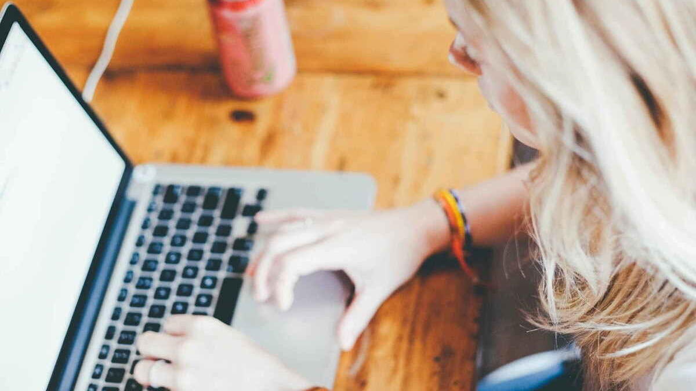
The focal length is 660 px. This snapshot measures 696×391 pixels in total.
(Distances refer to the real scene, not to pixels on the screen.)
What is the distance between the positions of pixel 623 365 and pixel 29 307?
1.78 ft

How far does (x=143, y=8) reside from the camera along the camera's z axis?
3.28 ft

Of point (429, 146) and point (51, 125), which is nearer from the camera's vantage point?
point (51, 125)

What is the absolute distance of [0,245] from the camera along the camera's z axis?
1.96 ft

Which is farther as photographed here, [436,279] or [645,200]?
[436,279]

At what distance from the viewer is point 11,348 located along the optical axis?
0.60 metres

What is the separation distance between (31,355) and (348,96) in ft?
1.59

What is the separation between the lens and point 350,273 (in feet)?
2.27

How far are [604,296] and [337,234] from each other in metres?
0.27

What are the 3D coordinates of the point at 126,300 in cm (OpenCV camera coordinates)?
(-24, 11, 70)

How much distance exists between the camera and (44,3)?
41.1 inches

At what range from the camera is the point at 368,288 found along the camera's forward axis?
26.9 inches

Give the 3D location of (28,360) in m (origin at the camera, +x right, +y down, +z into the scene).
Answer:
(-0.30, 0.16, 0.62)

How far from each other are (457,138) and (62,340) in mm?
500

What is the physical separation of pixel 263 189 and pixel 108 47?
1.25 feet

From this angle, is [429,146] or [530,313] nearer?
[530,313]

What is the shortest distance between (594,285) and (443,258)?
0.20 m

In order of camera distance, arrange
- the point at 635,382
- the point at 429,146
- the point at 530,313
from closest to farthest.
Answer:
the point at 635,382
the point at 530,313
the point at 429,146

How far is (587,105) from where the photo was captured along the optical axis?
1.37ft

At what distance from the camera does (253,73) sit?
843 millimetres

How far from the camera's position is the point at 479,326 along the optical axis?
67 cm

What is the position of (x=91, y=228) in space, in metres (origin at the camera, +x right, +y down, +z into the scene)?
(-0.28, 0.04, 0.72)

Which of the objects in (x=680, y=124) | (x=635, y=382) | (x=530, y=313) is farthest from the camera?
(x=530, y=313)
